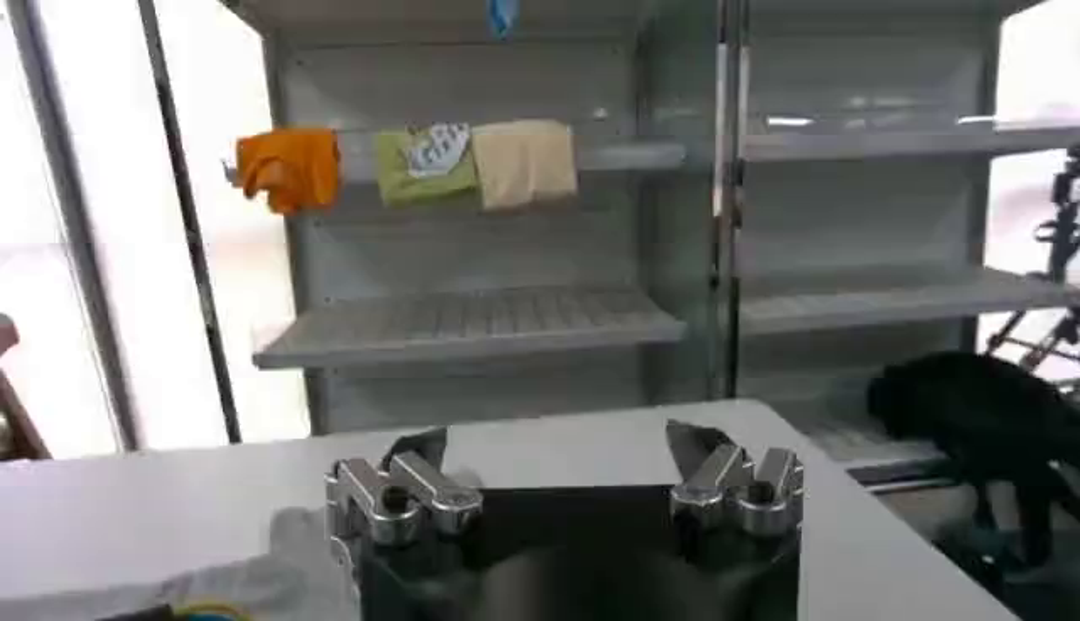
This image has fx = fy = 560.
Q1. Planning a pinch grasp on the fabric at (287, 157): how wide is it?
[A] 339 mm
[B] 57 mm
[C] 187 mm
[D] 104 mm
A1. [C] 187 mm

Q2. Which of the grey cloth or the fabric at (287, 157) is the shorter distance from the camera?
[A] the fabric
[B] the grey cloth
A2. [B] the grey cloth

